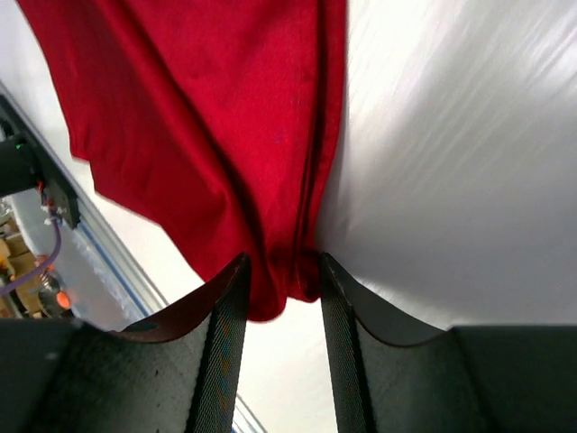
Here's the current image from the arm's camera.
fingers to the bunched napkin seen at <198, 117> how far 8 centimeters.
